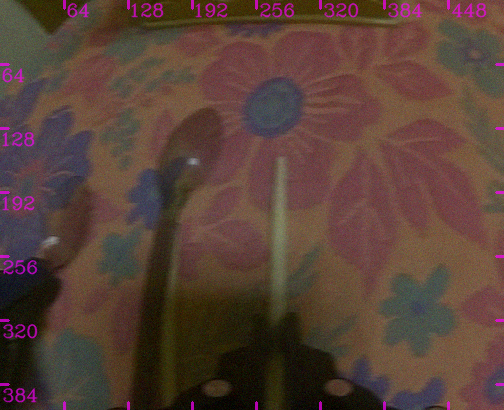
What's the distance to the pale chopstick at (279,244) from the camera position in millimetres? 133
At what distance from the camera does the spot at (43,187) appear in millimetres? 178
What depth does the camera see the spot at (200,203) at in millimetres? 148
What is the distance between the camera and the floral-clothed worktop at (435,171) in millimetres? 130
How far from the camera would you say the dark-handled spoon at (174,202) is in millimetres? 150
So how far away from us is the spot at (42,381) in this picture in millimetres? 136
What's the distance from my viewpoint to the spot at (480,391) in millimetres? 94
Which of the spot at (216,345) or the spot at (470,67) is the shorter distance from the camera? spot at (216,345)
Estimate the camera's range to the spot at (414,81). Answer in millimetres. 149
